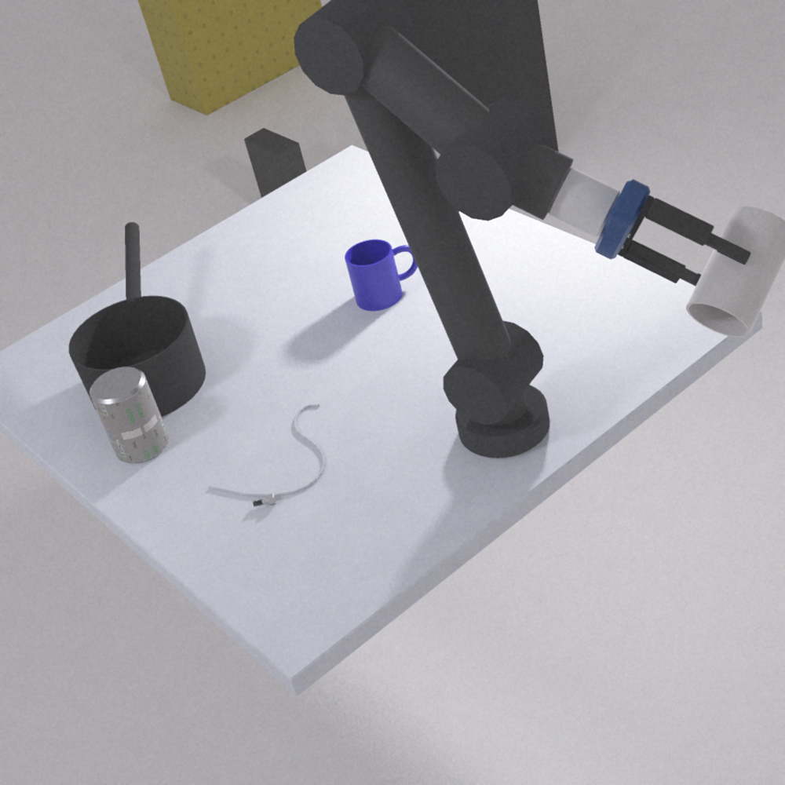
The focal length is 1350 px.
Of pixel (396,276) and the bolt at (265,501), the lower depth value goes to the bolt at (265,501).
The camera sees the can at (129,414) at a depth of 1.73 m.
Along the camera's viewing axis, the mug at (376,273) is 1.90 m out.
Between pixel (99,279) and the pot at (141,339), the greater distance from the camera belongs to pixel (99,279).
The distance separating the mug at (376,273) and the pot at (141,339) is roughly 0.36 m.
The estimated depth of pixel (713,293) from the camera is 1.29 m.
